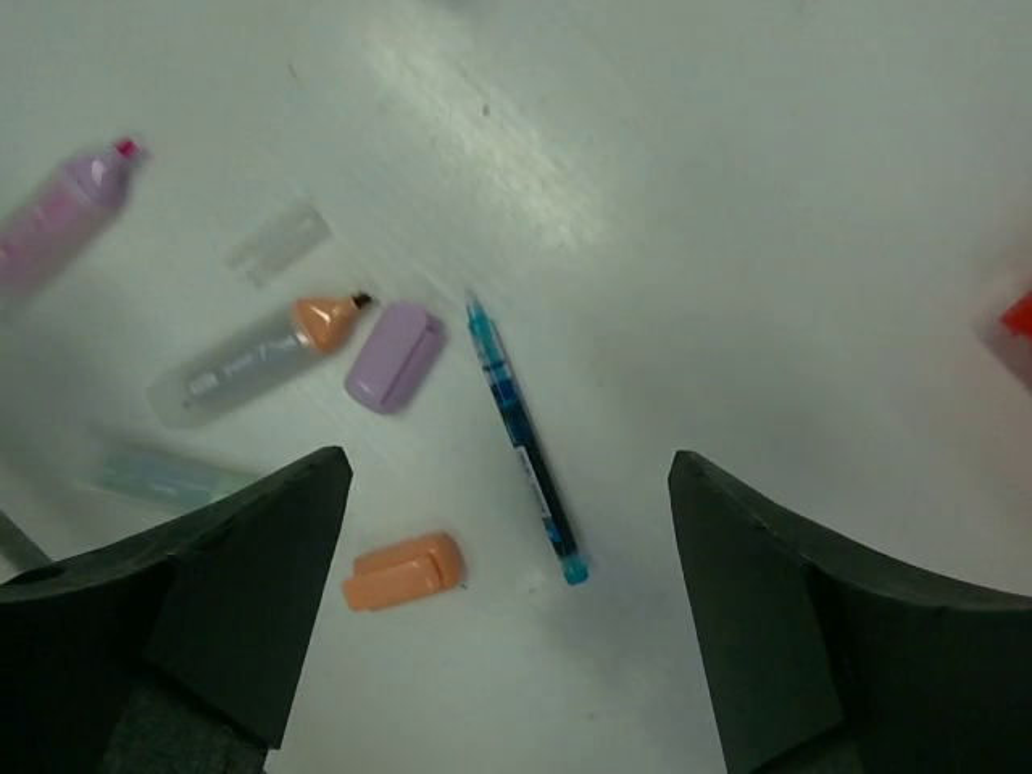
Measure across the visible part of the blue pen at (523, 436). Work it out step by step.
True size ≈ 11.8 cm
Edge pixels: (470, 299), (581, 583)
Apparent size = √((581 - 470)² + (583 - 299)²) = 305 px
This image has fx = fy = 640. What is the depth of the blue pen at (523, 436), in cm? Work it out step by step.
Depth = focal length × true size / apparent size = 640 × 11.8 / 305 = 24.8 cm
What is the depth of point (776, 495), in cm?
23.9
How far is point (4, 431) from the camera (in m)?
0.281
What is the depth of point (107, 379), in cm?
27.0
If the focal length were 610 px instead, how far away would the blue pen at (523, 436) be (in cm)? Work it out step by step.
Depth = focal length × true size / apparent size = 610 × 11.8 / 305 = 23.6 cm
